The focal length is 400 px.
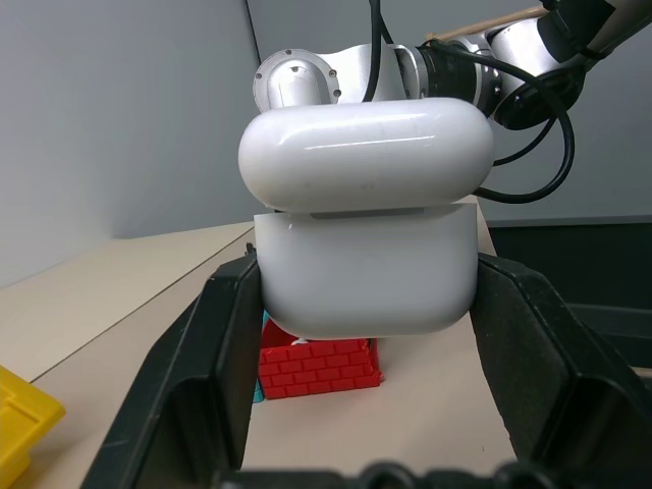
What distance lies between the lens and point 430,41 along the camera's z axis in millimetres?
296

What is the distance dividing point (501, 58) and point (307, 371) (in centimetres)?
27.0

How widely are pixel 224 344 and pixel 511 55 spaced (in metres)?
0.323

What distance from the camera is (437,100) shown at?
77 millimetres

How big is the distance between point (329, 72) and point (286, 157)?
21.5cm

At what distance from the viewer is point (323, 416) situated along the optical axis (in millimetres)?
221

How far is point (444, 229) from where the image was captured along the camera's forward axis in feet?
0.276

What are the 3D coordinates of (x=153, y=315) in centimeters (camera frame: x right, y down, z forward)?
(-18.6, 7.3, 42.8)

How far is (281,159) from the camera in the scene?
0.244 feet

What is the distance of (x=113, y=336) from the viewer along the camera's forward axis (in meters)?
0.393

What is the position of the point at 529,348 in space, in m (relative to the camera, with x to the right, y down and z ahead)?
(0.034, 0.017, 0.068)

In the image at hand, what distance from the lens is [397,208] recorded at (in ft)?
0.277

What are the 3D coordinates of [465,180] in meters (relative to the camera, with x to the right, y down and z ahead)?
(0.026, -0.013, 0.076)

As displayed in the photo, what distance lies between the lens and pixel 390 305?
8.6 cm

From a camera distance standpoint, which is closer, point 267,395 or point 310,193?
point 310,193

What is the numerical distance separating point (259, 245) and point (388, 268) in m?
0.029

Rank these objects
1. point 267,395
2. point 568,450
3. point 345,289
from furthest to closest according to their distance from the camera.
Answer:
point 267,395
point 345,289
point 568,450

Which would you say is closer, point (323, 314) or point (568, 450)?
point (568, 450)

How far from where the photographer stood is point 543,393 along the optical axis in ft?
0.209

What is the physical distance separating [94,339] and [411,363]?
1.057 feet

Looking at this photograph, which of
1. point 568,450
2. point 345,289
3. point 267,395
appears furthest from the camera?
point 267,395

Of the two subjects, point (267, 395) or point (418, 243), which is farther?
point (267, 395)
